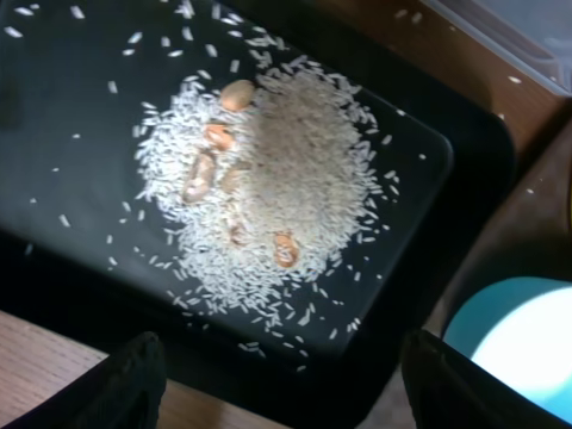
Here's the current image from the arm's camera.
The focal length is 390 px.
What's the range from the camera to the surface at [337, 280]?
1: 23.1 centimeters
2: 50.8 centimeters
3: 4.8 centimeters
4: 10.5 centimeters
Answer:
1
How far is the surface at [484, 114] to the surface at [559, 252]?
1: 12.1 centimeters
2: 26.7 centimeters
3: 58.6 centimeters
Answer:
1
What's farther from the viewpoint: the surface at [559, 252] or the surface at [11, 193]?
1: the surface at [559, 252]
2: the surface at [11, 193]
Answer:
1
